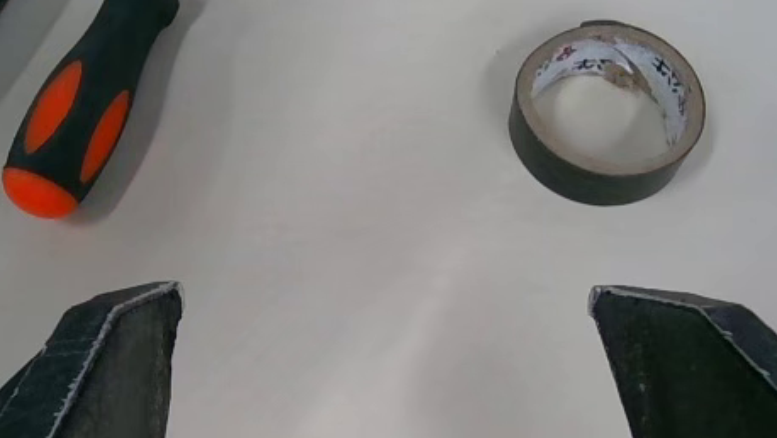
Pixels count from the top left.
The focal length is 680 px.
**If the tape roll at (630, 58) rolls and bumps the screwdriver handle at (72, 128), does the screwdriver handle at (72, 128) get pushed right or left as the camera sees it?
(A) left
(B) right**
(A)

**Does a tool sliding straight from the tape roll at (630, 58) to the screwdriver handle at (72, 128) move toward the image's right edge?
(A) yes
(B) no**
(B)

